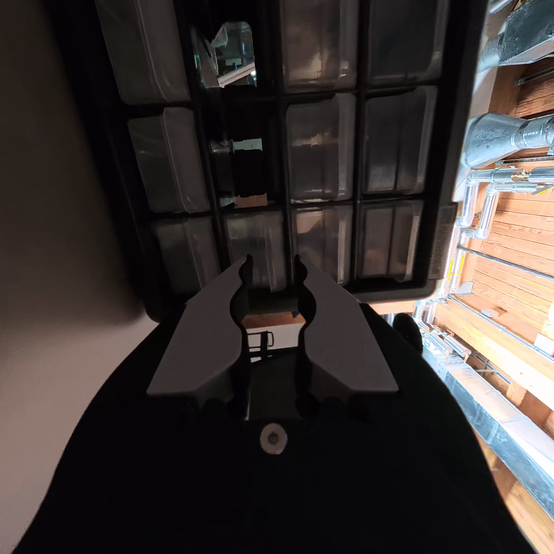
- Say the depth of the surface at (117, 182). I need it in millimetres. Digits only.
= 132
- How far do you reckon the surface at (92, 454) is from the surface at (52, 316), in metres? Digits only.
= 0.076
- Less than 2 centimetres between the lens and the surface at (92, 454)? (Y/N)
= N
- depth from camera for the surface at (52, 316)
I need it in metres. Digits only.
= 0.099
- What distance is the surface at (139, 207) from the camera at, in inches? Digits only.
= 5.6
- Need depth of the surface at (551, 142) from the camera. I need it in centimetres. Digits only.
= 163.8
